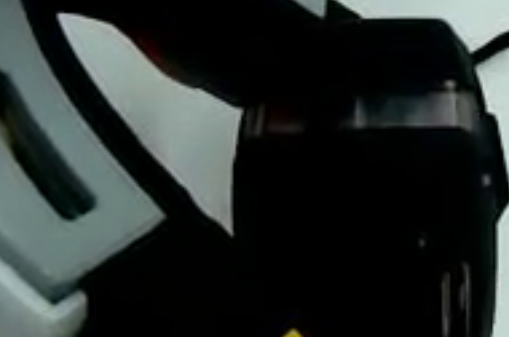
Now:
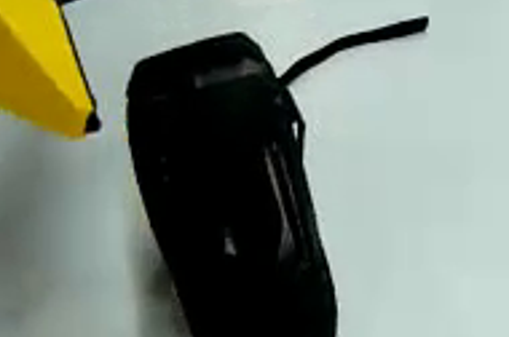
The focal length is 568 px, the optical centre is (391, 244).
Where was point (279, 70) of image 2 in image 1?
[470, 38]
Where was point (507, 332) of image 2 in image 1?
out of view
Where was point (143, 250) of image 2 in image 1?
hidden
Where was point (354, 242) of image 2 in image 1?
out of view
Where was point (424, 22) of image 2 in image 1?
out of view
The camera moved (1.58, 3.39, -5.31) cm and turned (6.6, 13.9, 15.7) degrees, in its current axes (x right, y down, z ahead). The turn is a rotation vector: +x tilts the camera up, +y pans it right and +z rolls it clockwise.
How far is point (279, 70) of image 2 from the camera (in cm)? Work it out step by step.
Same point in image 1: (470, 38)
Lens distortion: too large to triangulate
Estimated depth ≈ 29.3 cm
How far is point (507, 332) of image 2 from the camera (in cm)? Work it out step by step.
Same point in image 1: out of view, so can't triangulate
Estimated depth ≈ 17.7 cm
